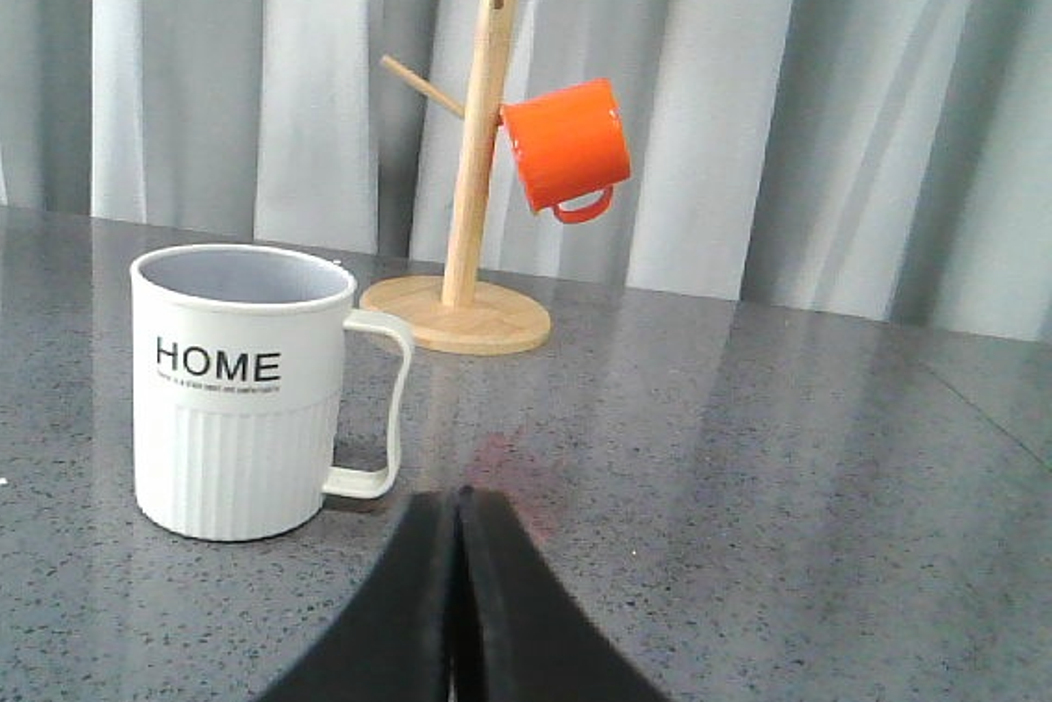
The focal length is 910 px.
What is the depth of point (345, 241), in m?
0.766
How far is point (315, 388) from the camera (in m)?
0.338
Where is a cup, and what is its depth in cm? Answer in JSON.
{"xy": [239, 326], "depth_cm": 31.1}
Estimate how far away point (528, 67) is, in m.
0.707
